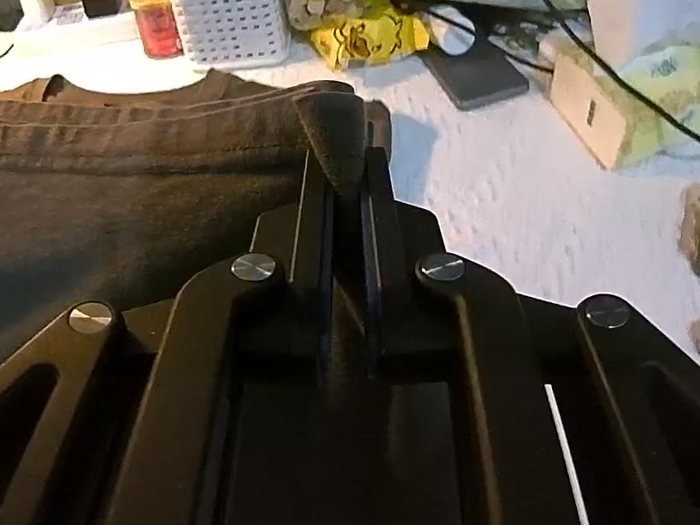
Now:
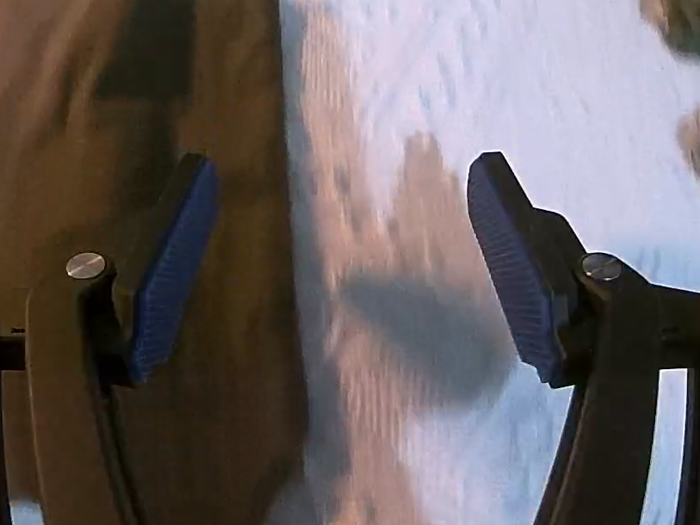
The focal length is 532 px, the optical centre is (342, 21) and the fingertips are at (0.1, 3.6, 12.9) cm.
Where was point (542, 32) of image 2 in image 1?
[610, 265]
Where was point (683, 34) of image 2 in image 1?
out of view
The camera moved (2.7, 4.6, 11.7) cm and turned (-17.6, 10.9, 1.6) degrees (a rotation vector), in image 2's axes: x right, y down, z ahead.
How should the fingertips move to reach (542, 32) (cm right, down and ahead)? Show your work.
In image 1: (610, 265)
Lens distortion: too large to triangulate
Estimated depth ~ 18.5 cm
Right of the camera ~ 7.3 cm
Down from the camera ~ 0.4 cm
From the fingertips = (right, down, depth) - fingertips = (7.3, 0.4, 18.5) - (0.1, 3.6, 12.9) = (7.2, -3.2, 5.6) cm
Is that point where the fingertips would close? no
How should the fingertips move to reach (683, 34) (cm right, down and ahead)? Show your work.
In image 1: out of view, so can't triangulate
Estimated depth ~ 17.2 cm
Right of the camera ~ 13.0 cm
Down from the camera ~ 0.5 cm
From the fingertips = (right, down, depth) - fingertips = (13.0, 0.5, 17.2) - (0.1, 3.6, 12.9) = (12.9, -3.1, 4.3) cm
Is that point where the fingertips would close? no
